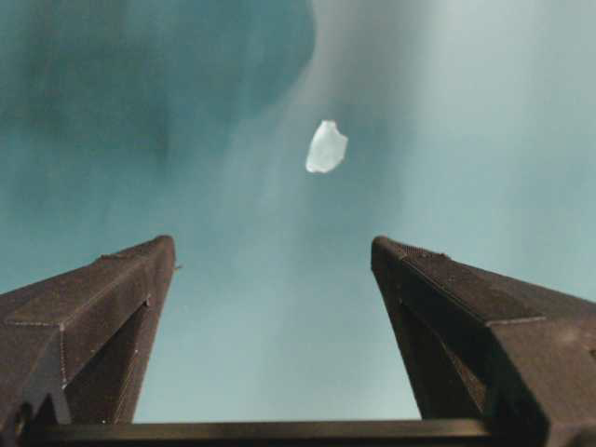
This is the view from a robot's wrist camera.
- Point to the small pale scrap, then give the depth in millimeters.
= (326, 146), 200 mm
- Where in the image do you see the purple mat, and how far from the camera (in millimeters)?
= Not found.
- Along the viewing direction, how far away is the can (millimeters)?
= Not in view.
